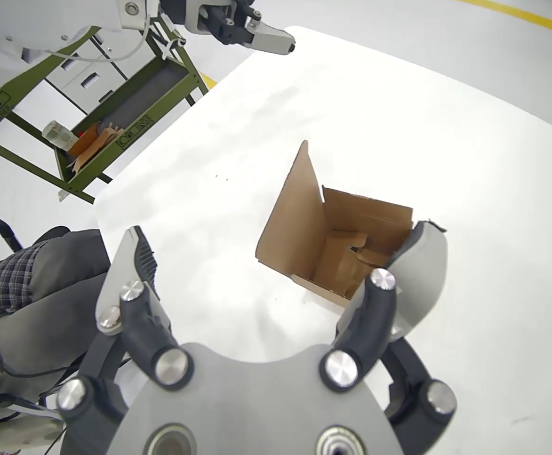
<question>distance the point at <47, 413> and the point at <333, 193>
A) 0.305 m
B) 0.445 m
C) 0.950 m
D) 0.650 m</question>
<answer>C</answer>
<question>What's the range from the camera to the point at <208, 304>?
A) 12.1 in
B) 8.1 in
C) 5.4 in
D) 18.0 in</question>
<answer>A</answer>
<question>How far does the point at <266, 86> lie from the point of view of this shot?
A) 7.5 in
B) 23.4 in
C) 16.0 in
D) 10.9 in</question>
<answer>C</answer>
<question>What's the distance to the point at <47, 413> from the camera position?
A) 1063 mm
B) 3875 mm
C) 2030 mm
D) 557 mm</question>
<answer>D</answer>
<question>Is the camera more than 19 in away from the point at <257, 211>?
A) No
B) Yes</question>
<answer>A</answer>
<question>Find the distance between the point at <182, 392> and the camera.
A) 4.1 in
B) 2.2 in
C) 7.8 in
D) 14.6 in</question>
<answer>B</answer>
